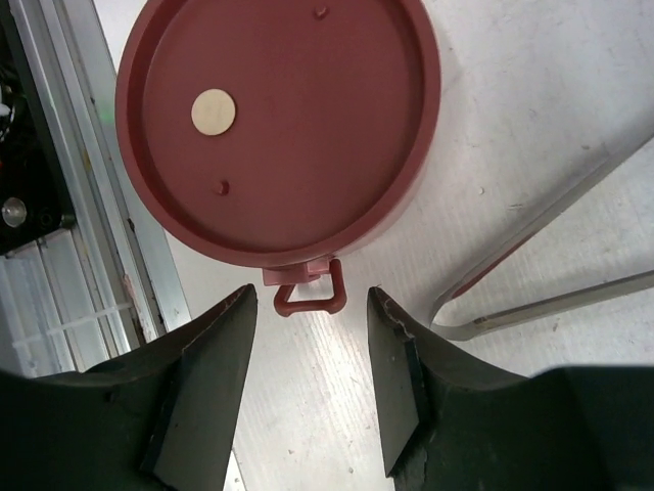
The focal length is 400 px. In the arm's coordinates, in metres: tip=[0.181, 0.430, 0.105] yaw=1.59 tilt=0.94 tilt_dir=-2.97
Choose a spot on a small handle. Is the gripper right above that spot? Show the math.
Small handle: at (334, 304)
Going straight down, the gripper lands at: (339, 288)
Offset right in the picture ~ -0.001 m
Offset up in the picture ~ -0.008 m
Picture right, in the arm's axes = (cos(yaw), sin(yaw)) = (cos(1.59), sin(1.59)) = (-0.019, 1.000)
Picture up, in the arm's axes = (-sin(yaw), cos(yaw)) = (-1.000, -0.019)
Move = offset right * picture right + offset up * picture up = -0.001 * (-0.019, 1.000) + (-0.008) * (-1.000, -0.019) = (0.008, -0.001) m
New position = tip + move = (0.181, 0.430) + (0.008, -0.001) = (0.189, 0.429) m
Distance to move = sqrt(0.008**2 + (-0.001)**2) = 0.008 m
Lined up (within 0.02 m)? 0.008 < 0.02, so yes
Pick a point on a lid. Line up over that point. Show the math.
Lid: at (278, 120)
Going straight down, the gripper lands at: (339, 288)
Offset right in the picture ~ -0.021 m
Offset up in the picture ~ 0.074 m
Picture right, in the arm's axes = (cos(yaw), sin(yaw)) = (cos(1.59), sin(1.59)) = (-0.019, 1.000)
Picture up, in the arm's axes = (-sin(yaw), cos(yaw)) = (-1.000, -0.019)
Move = offset right * picture right + offset up * picture up = -0.021 * (-0.019, 1.000) + 0.074 * (-1.000, -0.019) = (-0.074, -0.022) m
New position = tip + move = (0.181, 0.430) + (-0.074, -0.022) = (0.107, 0.408) m
Distance to move = sqrt((-0.074)**2 + (-0.022)**2) = 0.077 m
Lined up to begin with (within 0.02 m)? 0.077 >= 0.02, so no
